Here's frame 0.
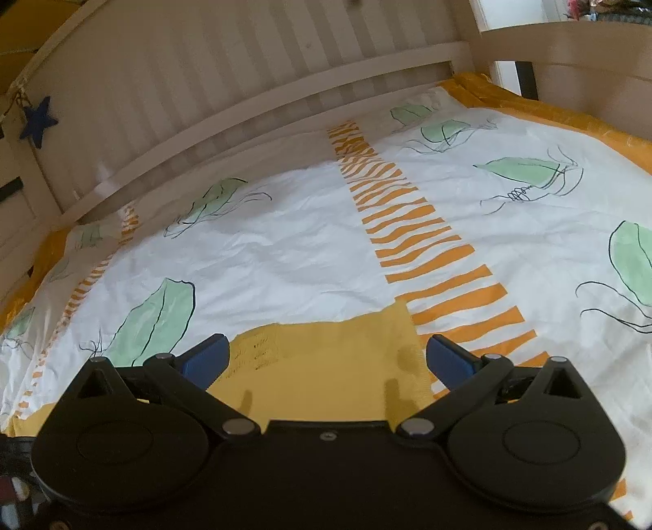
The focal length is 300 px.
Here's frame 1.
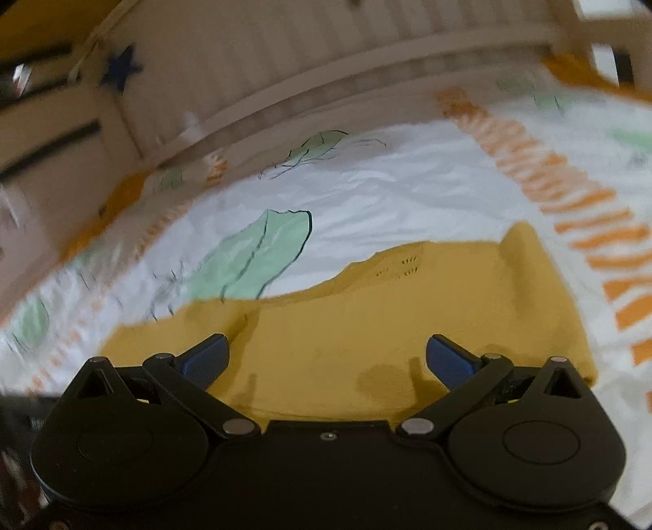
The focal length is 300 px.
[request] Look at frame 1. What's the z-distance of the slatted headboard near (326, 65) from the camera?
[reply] 81.8 cm
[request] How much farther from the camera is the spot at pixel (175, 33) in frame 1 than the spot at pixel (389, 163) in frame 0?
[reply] 28.0 cm
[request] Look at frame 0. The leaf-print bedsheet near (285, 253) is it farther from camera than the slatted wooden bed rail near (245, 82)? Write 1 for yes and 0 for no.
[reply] 0
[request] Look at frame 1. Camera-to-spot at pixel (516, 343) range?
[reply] 14.3 cm
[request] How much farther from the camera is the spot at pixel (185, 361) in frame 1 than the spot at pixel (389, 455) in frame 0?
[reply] 4.3 cm
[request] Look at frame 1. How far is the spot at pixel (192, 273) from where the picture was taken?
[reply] 43.9 cm
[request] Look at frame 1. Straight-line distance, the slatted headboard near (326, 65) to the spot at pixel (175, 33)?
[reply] 64.7 cm
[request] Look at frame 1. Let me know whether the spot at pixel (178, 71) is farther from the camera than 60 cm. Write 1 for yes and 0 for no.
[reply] 1
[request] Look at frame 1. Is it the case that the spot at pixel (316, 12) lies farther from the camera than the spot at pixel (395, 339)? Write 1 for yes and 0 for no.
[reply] 1
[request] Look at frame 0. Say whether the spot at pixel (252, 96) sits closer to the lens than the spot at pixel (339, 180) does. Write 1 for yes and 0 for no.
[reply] 0
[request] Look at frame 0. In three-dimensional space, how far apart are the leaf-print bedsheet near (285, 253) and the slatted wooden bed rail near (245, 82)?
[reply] 76.8 cm
